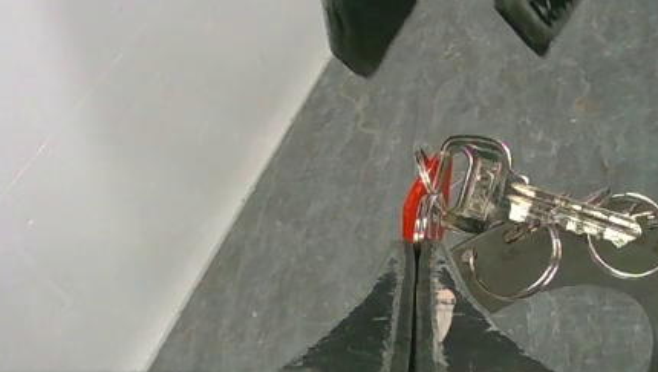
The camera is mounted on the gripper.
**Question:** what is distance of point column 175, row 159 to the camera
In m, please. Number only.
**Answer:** 0.871

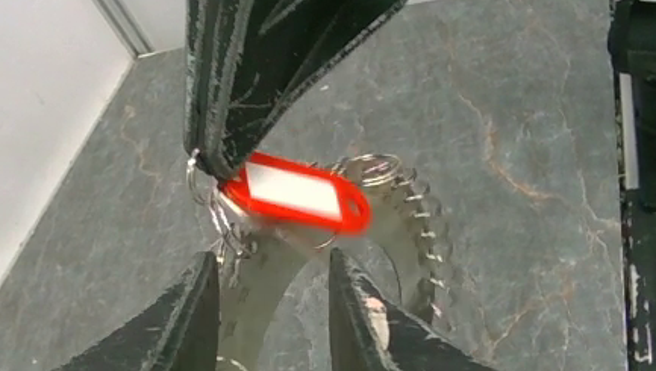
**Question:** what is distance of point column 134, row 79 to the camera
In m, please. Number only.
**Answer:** 1.015

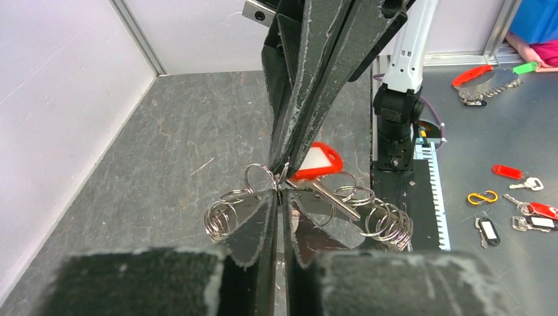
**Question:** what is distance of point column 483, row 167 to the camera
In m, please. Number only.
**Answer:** 0.556

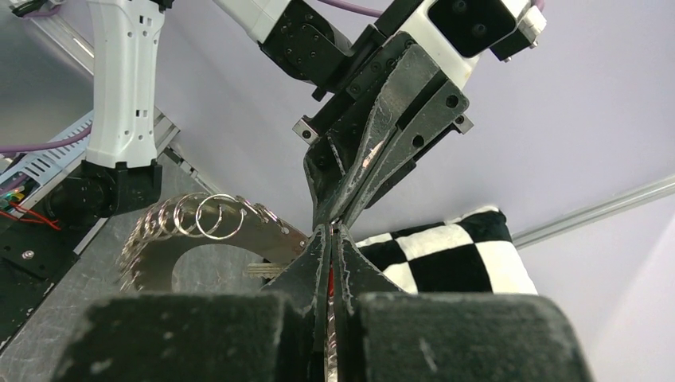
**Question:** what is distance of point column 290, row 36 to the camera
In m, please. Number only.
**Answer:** 0.295

